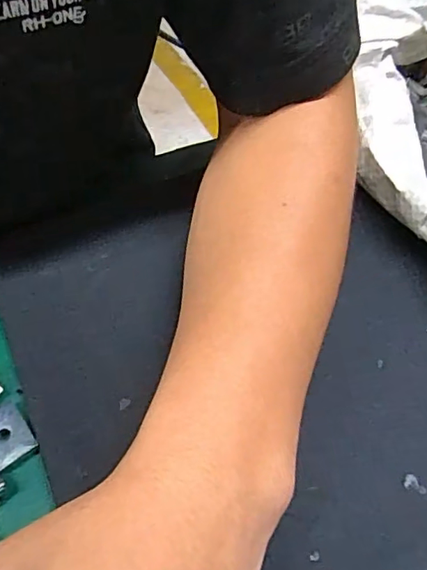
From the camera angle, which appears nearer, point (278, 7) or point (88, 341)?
point (278, 7)

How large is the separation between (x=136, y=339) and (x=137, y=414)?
0.041 metres

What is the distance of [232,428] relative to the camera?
179 mm

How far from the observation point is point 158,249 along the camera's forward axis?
0.299 m

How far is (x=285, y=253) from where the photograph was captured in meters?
0.219

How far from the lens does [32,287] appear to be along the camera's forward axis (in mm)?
286

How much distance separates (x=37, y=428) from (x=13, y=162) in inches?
4.97

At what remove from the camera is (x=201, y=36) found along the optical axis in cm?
23.8

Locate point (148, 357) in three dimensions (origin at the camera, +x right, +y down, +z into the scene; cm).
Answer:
(-3.2, 3.5, 25.8)

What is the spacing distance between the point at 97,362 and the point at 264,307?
0.098 m

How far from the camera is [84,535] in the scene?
15.8cm

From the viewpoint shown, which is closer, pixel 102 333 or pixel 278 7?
pixel 278 7

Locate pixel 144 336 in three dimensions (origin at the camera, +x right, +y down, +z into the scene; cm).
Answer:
(-3.5, 2.6, 26.6)

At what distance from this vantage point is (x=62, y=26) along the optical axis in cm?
19.9

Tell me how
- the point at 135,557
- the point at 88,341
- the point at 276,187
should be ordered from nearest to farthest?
the point at 135,557 → the point at 276,187 → the point at 88,341

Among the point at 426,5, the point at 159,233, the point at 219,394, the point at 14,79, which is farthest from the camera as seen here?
the point at 426,5

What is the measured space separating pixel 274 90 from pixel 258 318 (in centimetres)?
11.6

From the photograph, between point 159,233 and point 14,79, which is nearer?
point 14,79

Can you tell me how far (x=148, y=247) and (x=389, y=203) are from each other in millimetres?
141

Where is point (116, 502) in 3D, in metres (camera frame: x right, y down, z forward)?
(-0.030, 0.067, 0.165)

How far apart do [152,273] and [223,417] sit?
127mm

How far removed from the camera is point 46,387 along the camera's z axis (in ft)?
0.818

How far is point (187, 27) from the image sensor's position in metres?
0.236
